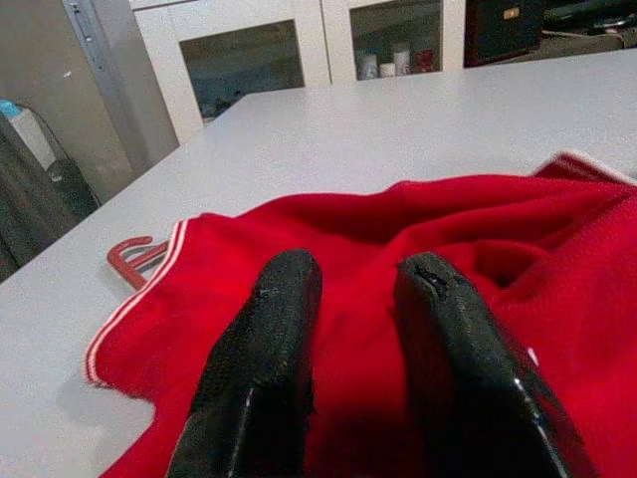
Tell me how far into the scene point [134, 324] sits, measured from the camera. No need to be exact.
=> 175 mm
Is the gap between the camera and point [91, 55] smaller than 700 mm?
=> no
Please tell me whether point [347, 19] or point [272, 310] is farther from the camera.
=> point [347, 19]
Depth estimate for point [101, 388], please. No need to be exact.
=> 168 mm
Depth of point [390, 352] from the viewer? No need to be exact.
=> 88 mm
